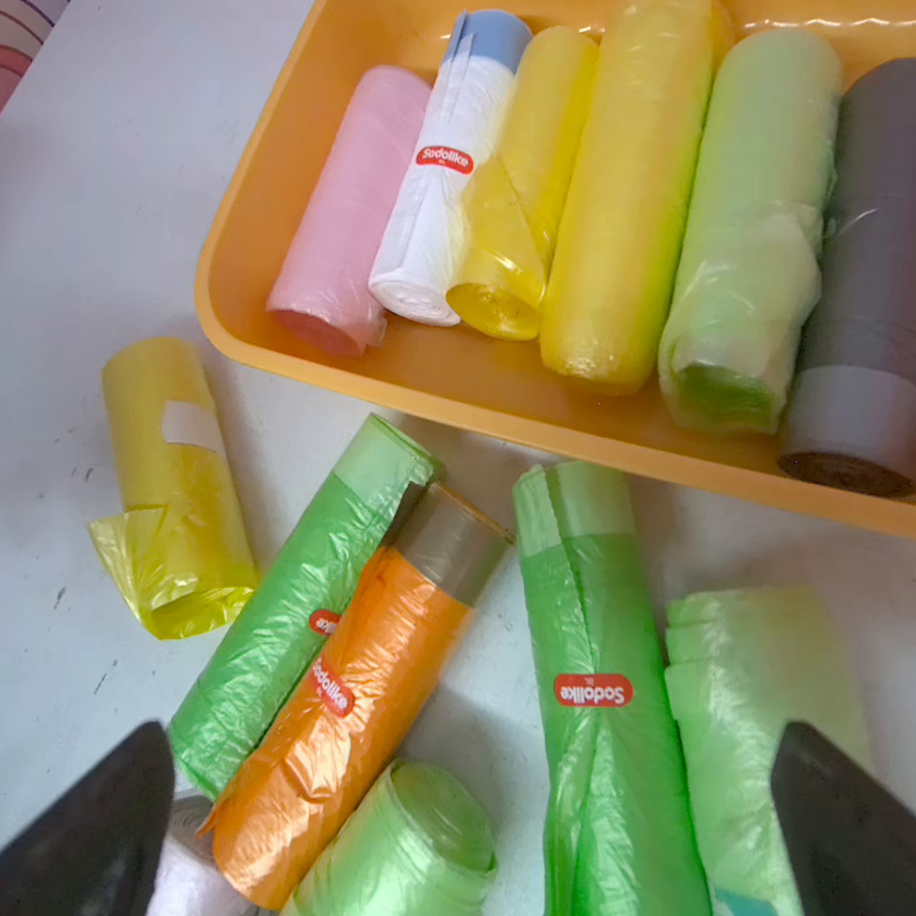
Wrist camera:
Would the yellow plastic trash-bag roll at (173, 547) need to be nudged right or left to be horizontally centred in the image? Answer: Right.
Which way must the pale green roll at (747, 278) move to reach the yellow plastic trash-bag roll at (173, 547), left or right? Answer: Left.
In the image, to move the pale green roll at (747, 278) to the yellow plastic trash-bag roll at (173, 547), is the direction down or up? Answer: Down.
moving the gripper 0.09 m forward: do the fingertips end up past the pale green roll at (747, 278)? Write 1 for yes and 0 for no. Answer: 0
